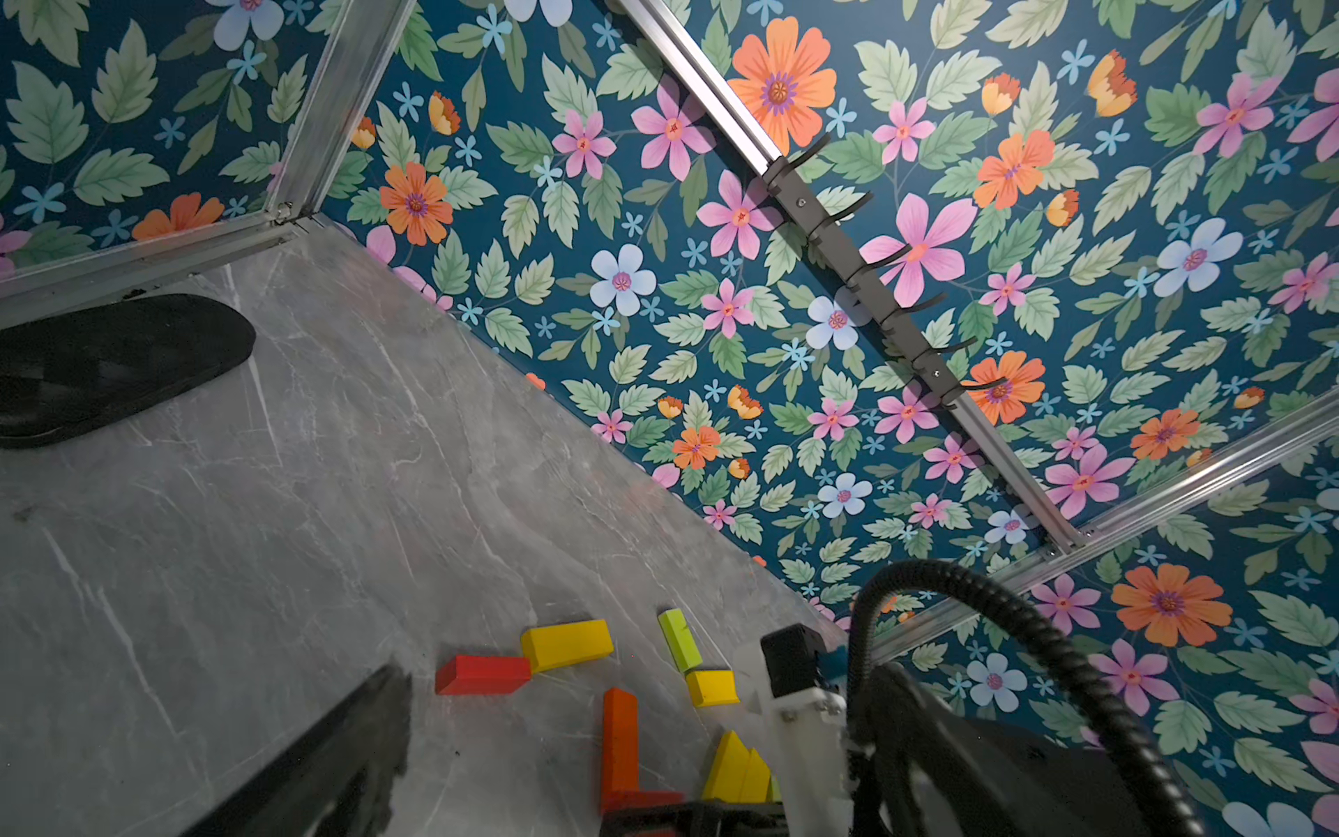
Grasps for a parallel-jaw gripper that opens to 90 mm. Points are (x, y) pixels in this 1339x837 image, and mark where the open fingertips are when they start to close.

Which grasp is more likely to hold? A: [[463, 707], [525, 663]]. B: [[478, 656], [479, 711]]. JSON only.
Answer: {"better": "B", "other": "slips"}

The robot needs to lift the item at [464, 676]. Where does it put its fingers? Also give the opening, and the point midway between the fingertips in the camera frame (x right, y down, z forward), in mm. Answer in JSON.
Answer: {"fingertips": [[476, 647], [483, 721]], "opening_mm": 48, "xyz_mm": [-122, 179, 342]}

